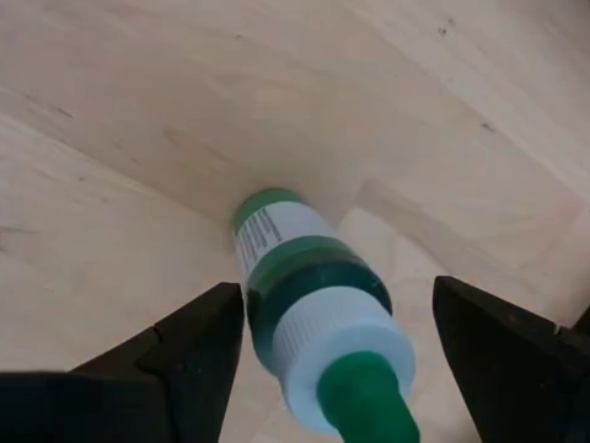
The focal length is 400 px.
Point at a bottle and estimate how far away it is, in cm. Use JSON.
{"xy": [331, 342], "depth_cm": 7.6}
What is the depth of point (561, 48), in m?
0.164
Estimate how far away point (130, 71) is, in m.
0.131
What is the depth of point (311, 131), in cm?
15.1
